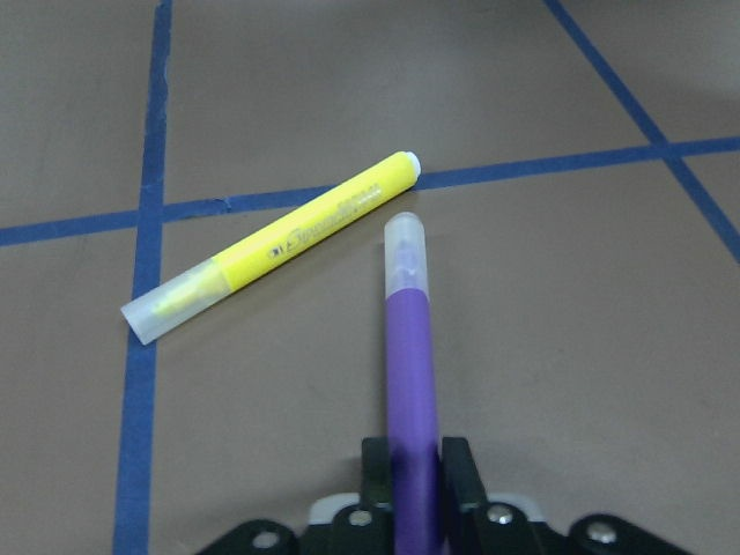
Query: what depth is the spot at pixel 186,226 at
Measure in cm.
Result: 22.1 centimetres
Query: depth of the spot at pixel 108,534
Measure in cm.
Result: 15.2 centimetres
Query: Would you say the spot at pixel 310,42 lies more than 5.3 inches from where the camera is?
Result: Yes
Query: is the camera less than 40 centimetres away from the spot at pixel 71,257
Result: Yes
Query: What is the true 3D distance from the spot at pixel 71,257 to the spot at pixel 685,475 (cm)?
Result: 23.1 centimetres
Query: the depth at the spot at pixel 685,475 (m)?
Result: 0.165 metres
